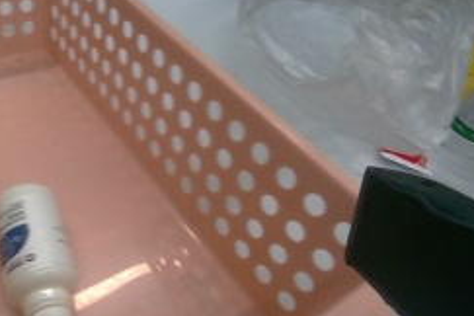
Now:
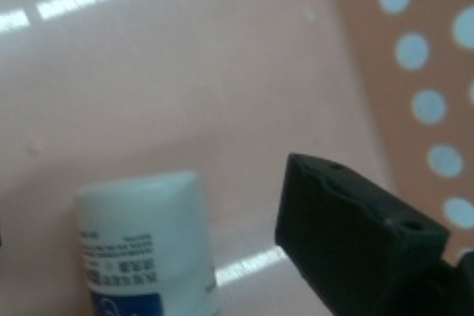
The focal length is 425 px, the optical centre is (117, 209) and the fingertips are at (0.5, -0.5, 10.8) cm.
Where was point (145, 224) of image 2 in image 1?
[20, 197]
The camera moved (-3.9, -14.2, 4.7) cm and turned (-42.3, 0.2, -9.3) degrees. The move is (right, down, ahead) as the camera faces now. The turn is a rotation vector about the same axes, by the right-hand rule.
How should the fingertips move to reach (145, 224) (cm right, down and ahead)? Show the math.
Same point in image 1: (20, 197)
Lens distortion: small
Corrected for the turn = (20, 197) rotated by (42.3, -0.2, 9.3) degrees = (17, -226)
Parallax in y = -226 - 224 = -450 px
Pixels from centre = -226 - 209 = -435 px
Depth = (focal length * move down - pixels from centre * move ahead) / parallax = (425 * (-14.2) - (-435) * 4.7) / (-450) = (-6035 - (-2044.5)) / (-450) = -3990.5 / (-450) = 8.9 cm
Right of the camera = (x - centre x) * depth / focal length = (145 - 117) * 8.9 / 425 = 0.6 cm
Down from the camera = (y - centre y) * depth / focal length = (224 - 209) * 8.9 / 425 = 0.3 cm
Offset = (right, down, depth) - fingertips = (0.6, 0.3, 8.9) - (0.5, -0.5, 10.8) = (0.1, 0.8, -1.9) cm
Would the fingertips close on that exact spot? yes
